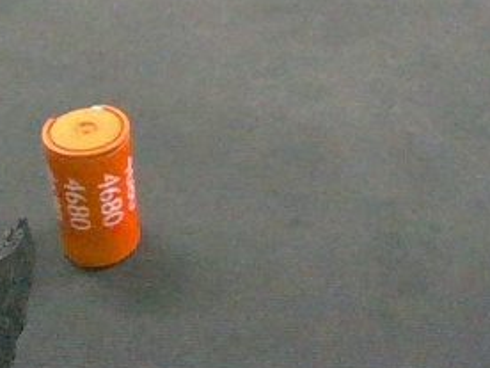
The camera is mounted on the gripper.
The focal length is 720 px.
1. I'd like to know the width of the orange cap at (93, 187). (in centimetres)
4.1
2. What distance separates the orange cap at (93, 187) from the camera? (in centimetres)
36.6
3. how long is the orange cap at (93, 187)
(in centimetres)
8.9
